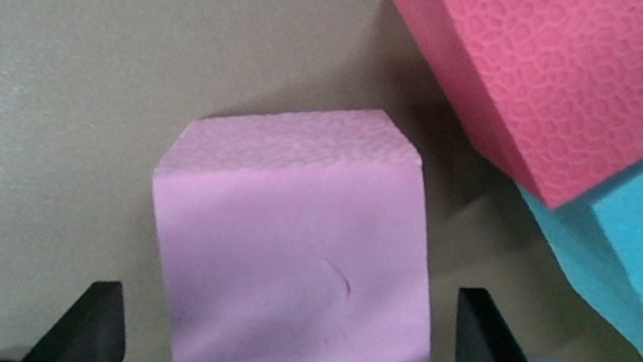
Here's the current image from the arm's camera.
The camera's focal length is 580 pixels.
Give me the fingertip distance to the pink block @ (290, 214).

About 5.3 centimetres.

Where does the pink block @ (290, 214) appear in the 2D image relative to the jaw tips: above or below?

Above.

